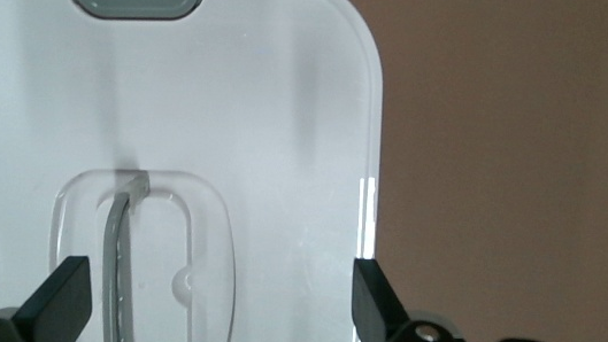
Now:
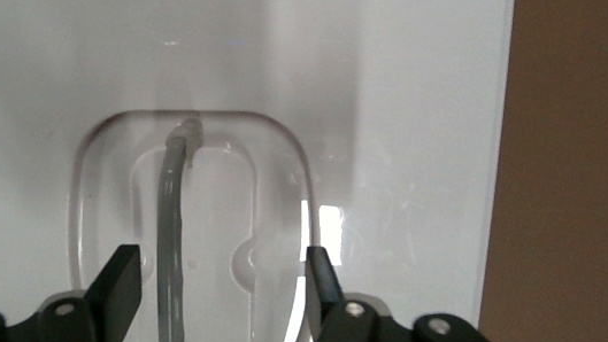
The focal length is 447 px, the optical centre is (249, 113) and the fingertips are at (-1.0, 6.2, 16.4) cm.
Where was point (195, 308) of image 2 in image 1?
[143, 320]
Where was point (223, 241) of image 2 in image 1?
[165, 268]
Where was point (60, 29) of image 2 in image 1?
[45, 109]
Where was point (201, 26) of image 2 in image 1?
[147, 109]
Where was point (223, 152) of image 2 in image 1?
[164, 200]
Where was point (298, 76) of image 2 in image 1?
[217, 145]
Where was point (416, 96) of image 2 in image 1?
[306, 162]
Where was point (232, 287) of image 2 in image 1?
[172, 304]
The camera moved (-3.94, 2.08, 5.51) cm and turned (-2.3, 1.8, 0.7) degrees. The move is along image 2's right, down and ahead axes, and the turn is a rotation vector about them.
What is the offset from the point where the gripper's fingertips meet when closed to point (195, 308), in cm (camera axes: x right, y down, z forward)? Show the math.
Same point in image 1: (143, 320)
Lens distortion: small
Corrected for the turn = (143, 320) rotated by (2.3, -1.8, -0.7) degrees = (132, 301)
Parallax in x = 132 - 195 = -63 px
Pixels from centre = 132 - 249 = -117 px
Depth = (focal length * move right - pixels from centre * move ahead) / parallax = (447 * (-3.94) - (-117) * 5.51) / (-63) = (-1761.18 - (-644.67)) / (-63) = -1116.51 / (-63) = 17.7 cm
Right of the camera = (x - centre x) * depth / focal length = (195 - 249) * 17.7 / 447 = -2.1 cm
Down from the camera = (y - centre y) * depth / focal length = (308 - 113) * 17.7 / 447 = 7.7 cm
Offset = (right, down, depth) - fingertips = (-2.1, 7.7, 17.7) - (-1.0, 6.2, 16.4) = (-1.1, 1.5, 1.3) cm
Between the fingers? maybe
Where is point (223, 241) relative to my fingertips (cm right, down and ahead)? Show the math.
Same point in image 1: (165, 268)
Lens distortion: small
Corrected for the turn = (165, 268) rotated by (2.3, -1.8, -0.7) degrees = (153, 250)
Parallax in x = 153 - 223 = -70 px
Pixels from centre = 153 - 249 = -96 px
Depth = (focal length * move right - pixels from centre * move ahead) / parallax = (447 * (-3.94) - (-96) * 5.51) / (-70) = (-1761.18 - (-528.96)) / (-70) = -1232.22 / (-70) = 17.6 cm
Right of the camera = (x - centre x) * depth / focal length = (223 - 249) * 17.6 / 447 = -1.0 cm
Down from the camera = (y - centre y) * depth / focal length = (241 - 113) * 17.6 / 447 = 5.0 cm
Offset = (right, down, depth) - fingertips = (-1.0, 5.0, 17.6) - (-1.0, 6.2, 16.4) = (0.0, -1.2, 1.2) cm
Between the fingers? maybe
